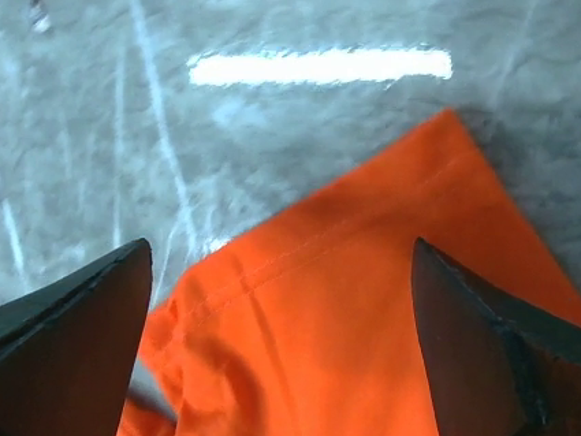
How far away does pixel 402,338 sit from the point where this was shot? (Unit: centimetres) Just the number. 17.0
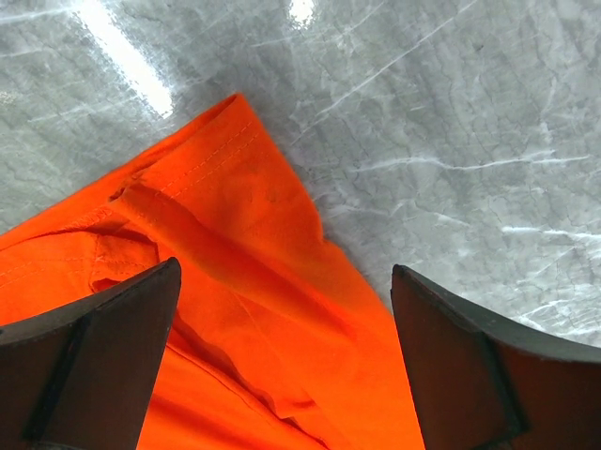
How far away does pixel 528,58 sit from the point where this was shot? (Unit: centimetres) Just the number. 17.0
